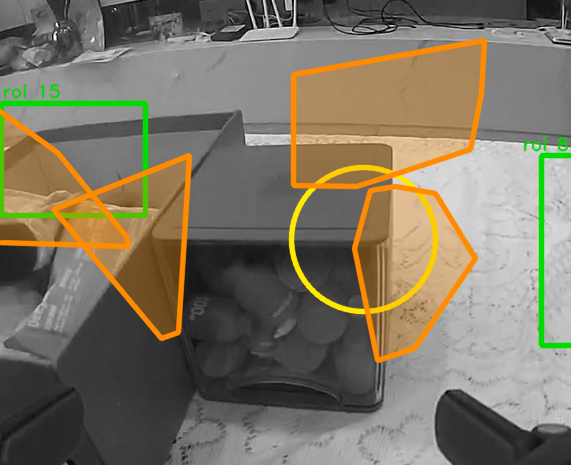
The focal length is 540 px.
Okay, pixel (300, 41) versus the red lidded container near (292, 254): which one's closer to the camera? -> the red lidded container near (292, 254)
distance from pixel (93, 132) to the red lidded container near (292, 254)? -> 28.0 cm
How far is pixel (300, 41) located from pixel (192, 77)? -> 42.9 cm
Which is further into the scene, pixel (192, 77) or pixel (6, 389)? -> pixel (192, 77)
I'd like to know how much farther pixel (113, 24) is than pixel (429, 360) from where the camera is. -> 182.2 cm
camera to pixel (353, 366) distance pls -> 29.1 cm
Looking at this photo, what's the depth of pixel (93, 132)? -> 46.0 cm
